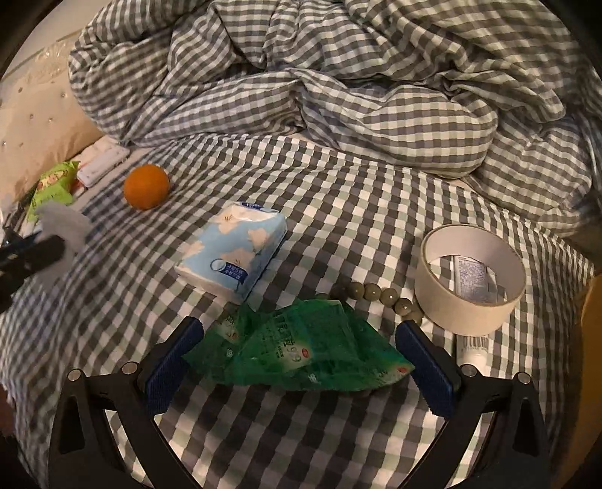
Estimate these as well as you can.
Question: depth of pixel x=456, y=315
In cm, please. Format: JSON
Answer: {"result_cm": 11.1}

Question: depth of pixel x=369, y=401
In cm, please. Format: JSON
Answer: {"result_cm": 10.3}

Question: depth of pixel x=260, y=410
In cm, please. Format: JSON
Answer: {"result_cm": 10.1}

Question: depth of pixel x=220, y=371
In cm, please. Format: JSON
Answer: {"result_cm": 8.2}

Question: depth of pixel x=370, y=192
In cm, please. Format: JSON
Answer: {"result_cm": 20.7}

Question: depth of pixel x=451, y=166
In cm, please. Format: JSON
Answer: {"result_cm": 21.2}

